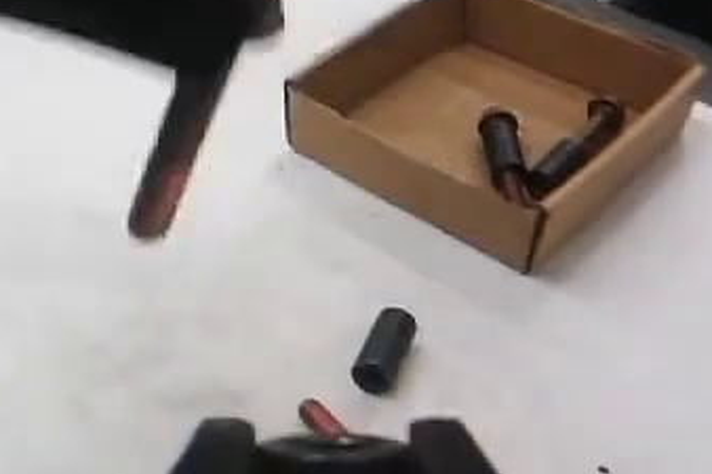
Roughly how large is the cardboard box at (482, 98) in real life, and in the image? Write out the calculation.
Real size ≈ 16.0 cm
Endpoints: (362, 34), (630, 177)
Size in pixels = √((630 - 362)² + (177 - 34)²) = 304 px
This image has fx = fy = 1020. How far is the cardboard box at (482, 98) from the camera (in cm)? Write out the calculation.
Distance = focal length · real size / size in pixels = 1020 · 16.0 / 304 = 53.7 cm
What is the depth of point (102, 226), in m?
0.491
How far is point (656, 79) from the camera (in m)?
0.547
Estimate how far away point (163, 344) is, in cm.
43.4
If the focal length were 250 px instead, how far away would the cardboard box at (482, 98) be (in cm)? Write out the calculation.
Distance = focal length · real size / size in pixels = 250 · 16.0 / 304 = 13.2 cm
